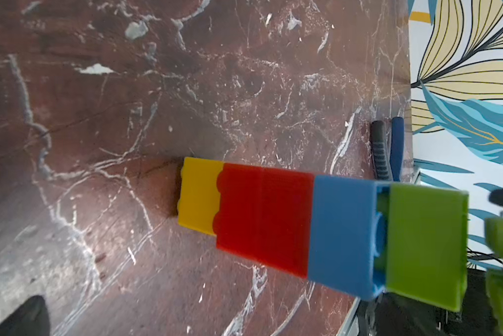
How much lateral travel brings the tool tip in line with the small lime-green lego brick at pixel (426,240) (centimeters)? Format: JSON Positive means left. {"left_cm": -6.3}
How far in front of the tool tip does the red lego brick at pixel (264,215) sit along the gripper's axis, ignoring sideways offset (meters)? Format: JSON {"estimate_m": 0.029}
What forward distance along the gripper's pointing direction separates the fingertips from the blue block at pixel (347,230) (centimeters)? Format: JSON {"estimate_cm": 1.3}
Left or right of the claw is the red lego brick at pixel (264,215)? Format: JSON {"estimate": "right"}
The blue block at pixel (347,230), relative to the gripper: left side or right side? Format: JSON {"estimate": "right"}
